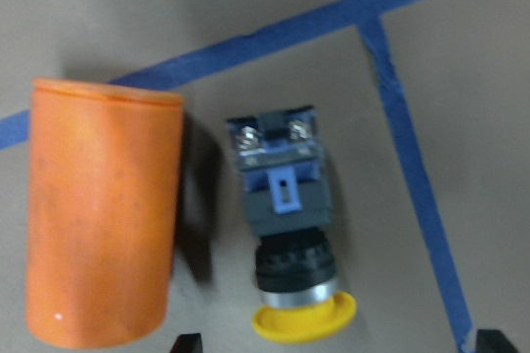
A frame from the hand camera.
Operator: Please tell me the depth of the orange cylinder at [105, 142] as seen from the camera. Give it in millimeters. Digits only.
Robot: 135
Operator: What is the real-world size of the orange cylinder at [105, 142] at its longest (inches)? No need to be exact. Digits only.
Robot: 3
